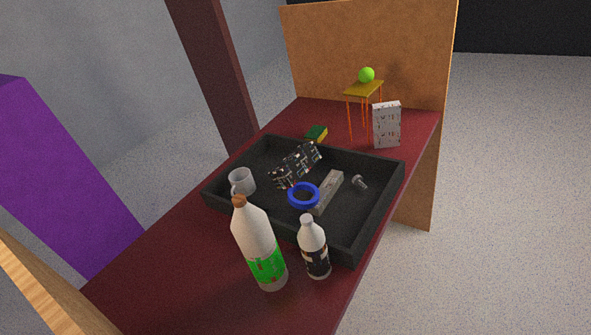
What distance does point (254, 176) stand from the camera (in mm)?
1199

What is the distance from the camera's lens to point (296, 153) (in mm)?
1026

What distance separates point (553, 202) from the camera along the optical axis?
1.785 meters

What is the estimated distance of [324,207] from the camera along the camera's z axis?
0.983 metres

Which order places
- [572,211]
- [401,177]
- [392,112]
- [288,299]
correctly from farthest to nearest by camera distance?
[572,211]
[392,112]
[401,177]
[288,299]

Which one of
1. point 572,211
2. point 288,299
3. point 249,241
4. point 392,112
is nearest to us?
point 249,241

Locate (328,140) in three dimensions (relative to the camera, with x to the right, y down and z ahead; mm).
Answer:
(143, -116, 1295)

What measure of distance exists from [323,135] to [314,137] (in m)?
0.051

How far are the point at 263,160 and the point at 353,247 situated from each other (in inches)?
24.49

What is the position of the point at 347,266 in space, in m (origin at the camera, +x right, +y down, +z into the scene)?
(0.139, 0.266, 0.803)

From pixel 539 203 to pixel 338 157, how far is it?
1.489m

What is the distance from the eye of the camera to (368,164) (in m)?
1.067

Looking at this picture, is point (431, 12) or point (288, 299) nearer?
point (288, 299)

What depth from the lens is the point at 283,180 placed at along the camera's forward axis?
0.965 meters

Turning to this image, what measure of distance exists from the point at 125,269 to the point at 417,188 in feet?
4.603

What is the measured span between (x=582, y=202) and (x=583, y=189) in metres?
0.115

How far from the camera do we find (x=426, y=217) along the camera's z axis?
173.2cm

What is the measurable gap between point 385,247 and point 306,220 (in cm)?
124.6

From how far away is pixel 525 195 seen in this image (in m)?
1.862

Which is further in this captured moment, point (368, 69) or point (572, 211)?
point (572, 211)

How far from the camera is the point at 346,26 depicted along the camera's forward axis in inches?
51.02

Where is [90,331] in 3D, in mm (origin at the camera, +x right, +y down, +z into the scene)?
(-268, 215, 393)
